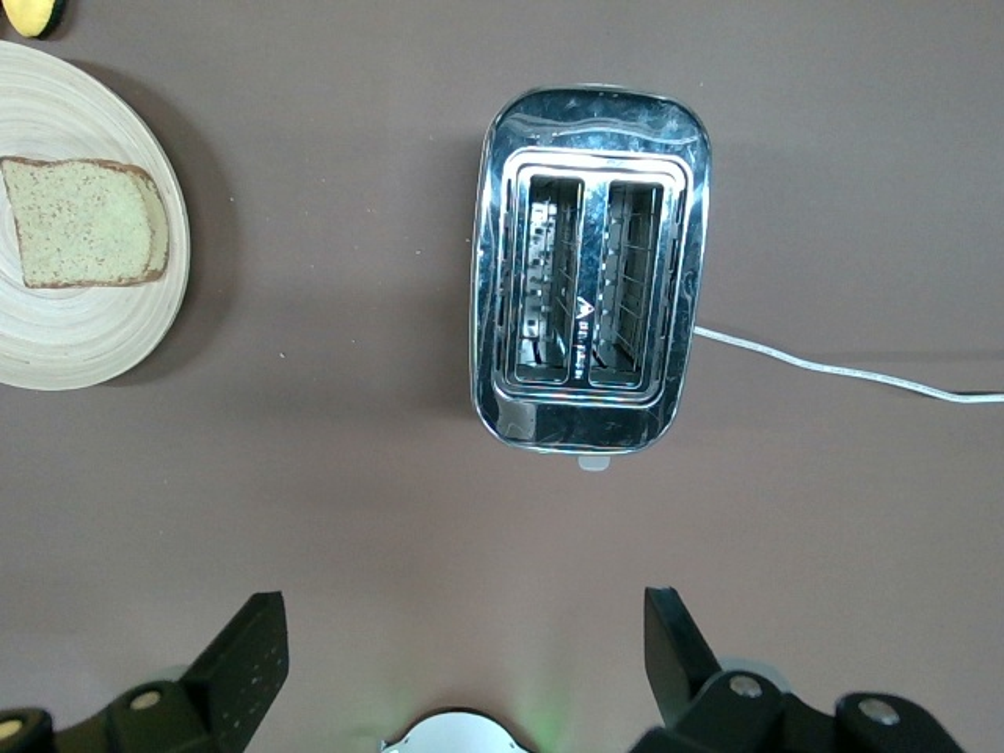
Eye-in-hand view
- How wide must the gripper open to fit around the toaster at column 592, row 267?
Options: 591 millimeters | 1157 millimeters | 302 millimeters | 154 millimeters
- 154 millimeters
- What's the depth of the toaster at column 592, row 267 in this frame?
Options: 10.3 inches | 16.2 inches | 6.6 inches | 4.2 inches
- 16.2 inches
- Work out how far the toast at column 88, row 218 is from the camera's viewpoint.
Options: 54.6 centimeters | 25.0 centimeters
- 54.6 centimeters
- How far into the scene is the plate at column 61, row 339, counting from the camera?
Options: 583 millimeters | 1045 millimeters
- 583 millimeters
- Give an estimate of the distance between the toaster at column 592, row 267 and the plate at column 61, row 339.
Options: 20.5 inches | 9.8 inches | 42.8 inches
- 20.5 inches
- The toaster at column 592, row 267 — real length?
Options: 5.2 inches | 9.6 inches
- 9.6 inches
